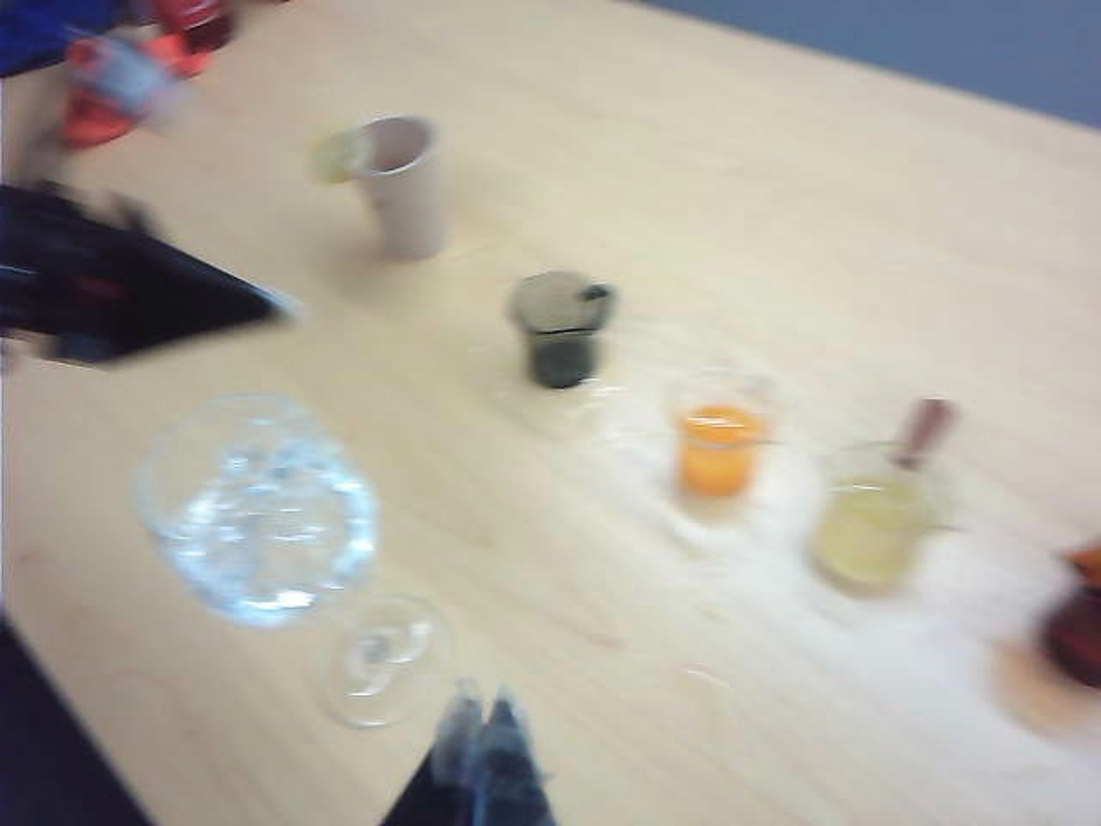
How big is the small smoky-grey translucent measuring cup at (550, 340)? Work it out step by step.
Physical size ≈ 8.0 cm
Edge pixels: (539, 383), (570, 272)
Size in the image = sqrt((570 - 539)^2 + (383 - 272)^2) = 115 px
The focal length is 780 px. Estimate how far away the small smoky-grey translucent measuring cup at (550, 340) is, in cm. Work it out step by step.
Distance from the camera = focal length * physical size / size in the image = 780 * 8.0 / 115 = 54.3 cm
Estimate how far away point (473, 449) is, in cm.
52.4
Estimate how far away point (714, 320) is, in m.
0.568
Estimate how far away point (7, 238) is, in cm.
28.3
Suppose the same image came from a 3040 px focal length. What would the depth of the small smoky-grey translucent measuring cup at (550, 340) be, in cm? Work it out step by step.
Distance from the camera = focal length * physical size / size in the image = 3040 * 8.0 / 115 = 211.5 cm
